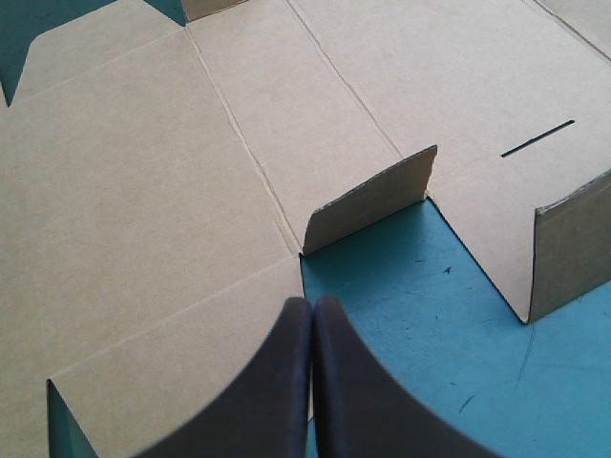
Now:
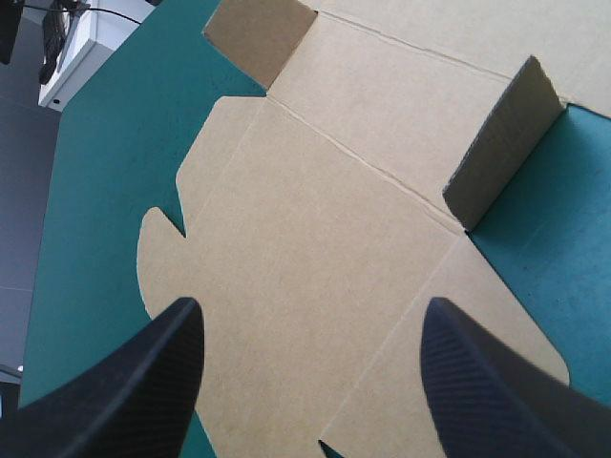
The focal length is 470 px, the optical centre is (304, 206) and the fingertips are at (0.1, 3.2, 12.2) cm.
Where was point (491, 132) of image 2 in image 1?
[374, 186]
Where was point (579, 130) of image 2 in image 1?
[423, 221]
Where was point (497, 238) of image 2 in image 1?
[320, 272]
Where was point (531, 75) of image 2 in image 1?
[425, 159]
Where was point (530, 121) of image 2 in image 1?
[399, 194]
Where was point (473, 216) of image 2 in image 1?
[314, 244]
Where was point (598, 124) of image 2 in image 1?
[439, 224]
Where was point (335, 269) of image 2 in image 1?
[162, 226]
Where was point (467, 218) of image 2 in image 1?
[309, 243]
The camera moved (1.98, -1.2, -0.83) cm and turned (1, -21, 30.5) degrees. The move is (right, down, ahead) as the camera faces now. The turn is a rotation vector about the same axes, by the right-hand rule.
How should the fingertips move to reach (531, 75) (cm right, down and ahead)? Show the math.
Match in image 1: (425, 159)
Lens distortion: small
Without the rotation = (425, 159) rotated by (-1, 21, -30.5) degrees = (579, 46)
Shift in x = 579 - 531 = 48 px
Pixels from centre = 579 - 304 = 275 px
Depth = (focal length · move right - pixels from centre · move ahead) / shift = (470 · 1.98 - 275 · (-0.83)) / 48 = (930.6 - (-228.25)) / 48 = 1158.85 / 48 = 24.1 cm
Right of the camera ≈ 11.5 cm
Down from the camera ≈ -6.7 cm
Offset = (right, down, depth) - fingertips = (11.5, -6.7, 24.1) - (0.1, 3.2, 12.2) = (11.4, -9.9, 11.9) cm
Between the fingers? no
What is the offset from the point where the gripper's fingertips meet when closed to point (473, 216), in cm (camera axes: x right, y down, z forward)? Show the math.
Match in image 1: (314, 244)
Lens distortion: small
Without the rotation = (314, 244) rotated by (-1, 21, -30.5) degrees = (510, 196)
Shift in x = 510 - 473 = 37 px
Pixels from centre = 510 - 304 = 206 px
Depth = (focal length · move right - pixels from centre · move ahead) / shift = (470 · 1.98 - 206 · (-0.83)) / 37 = (930.6 - (-170.98)) / 37 = 1101.58 / 37 = 29.8 cm
Right of the camera = (x - centre x) · depth / focal length = (473 - 304) · 29.8 / 470 = 10.7 cm
Down from the camera = (y - centre y) · depth / focal length = (216 - 206) · 29.8 / 470 = 0.6 cm
Offset = (right, down, depth) - fingertips = (10.7, 0.6, 29.8) - (0.1, 3.2, 12.2) = (10.6, -2.6, 17.6) cm
Between the fingers? no
